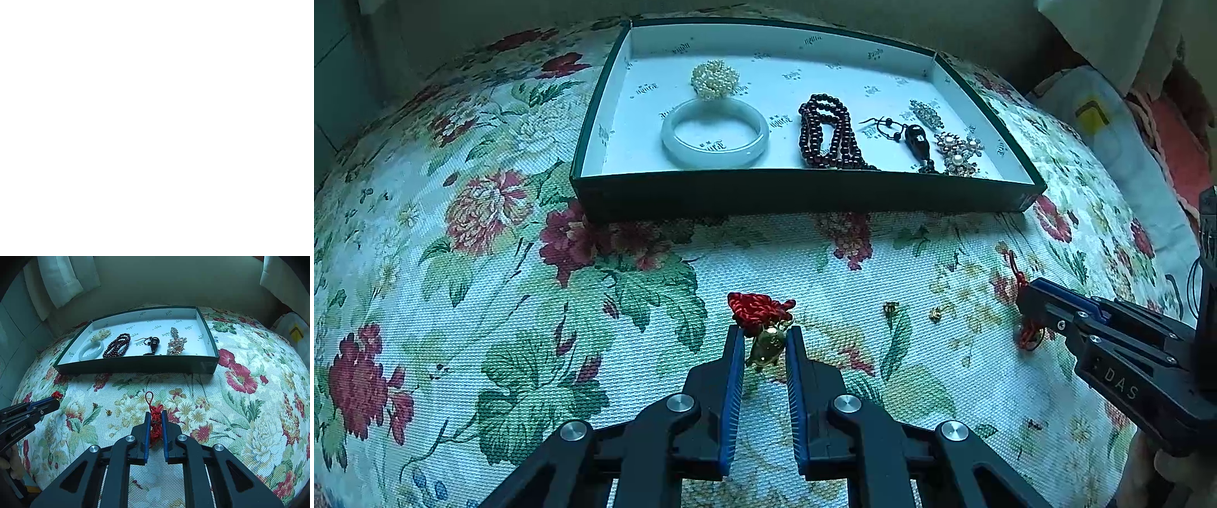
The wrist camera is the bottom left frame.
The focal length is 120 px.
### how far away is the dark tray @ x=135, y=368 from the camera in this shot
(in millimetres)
180 mm

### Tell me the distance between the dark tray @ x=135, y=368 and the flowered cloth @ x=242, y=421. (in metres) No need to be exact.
0.17 m

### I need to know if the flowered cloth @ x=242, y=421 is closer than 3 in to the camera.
No

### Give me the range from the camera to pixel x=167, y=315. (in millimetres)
289 mm

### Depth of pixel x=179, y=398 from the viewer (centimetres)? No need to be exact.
16 cm

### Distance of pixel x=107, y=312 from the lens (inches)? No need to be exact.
19 in

